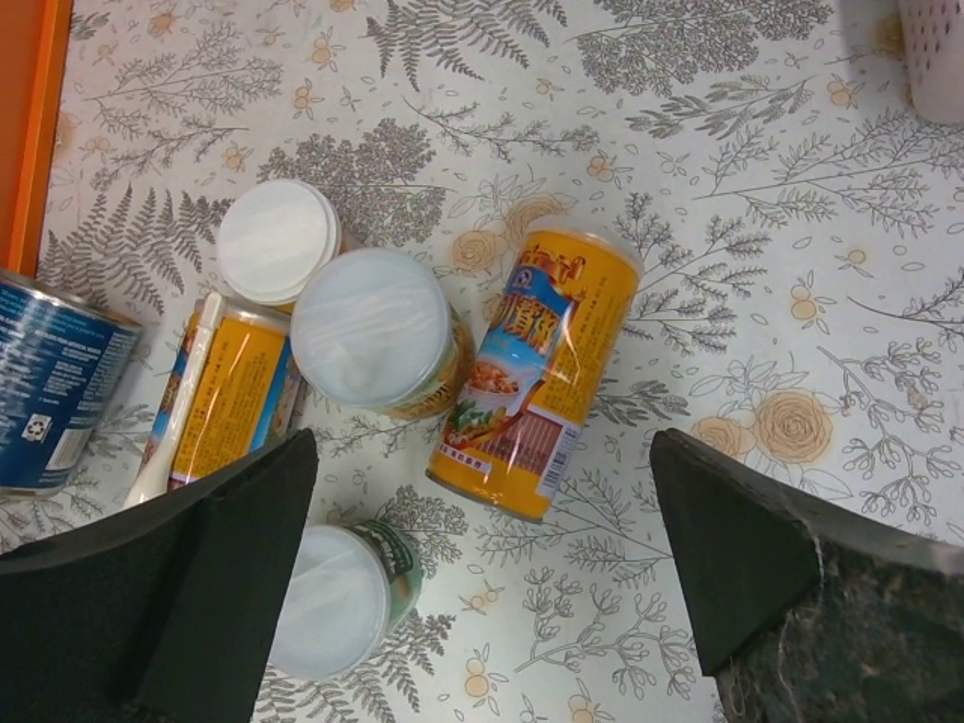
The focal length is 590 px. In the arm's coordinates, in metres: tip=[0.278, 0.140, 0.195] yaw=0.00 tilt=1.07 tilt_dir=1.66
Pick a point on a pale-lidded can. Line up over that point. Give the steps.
Pale-lidded can: at (374, 329)
Where the gripper would land: (533, 461)
Offset right in the picture ~ -0.069 m
Offset up in the picture ~ 0.058 m
Picture right, in the arm's axes = (cos(yaw), sin(yaw)) = (cos(0.00), sin(0.00)) = (1.000, 0.000)
Picture up, in the arm's axes = (-sin(yaw), cos(yaw)) = (0.000, 1.000)
Move = offset right * picture right + offset up * picture up = -0.069 * (1.000, 0.000) + 0.058 * (0.000, 1.000) = (-0.069, 0.058) m
New position = tip + move = (0.278, 0.140) + (-0.069, 0.058) = (0.209, 0.198) m
Length of the move = sqrt((-0.069)**2 + 0.058**2) = 0.090 m
Lined up before moving (within 0.02 m)? 0.090 >= 0.02, so no
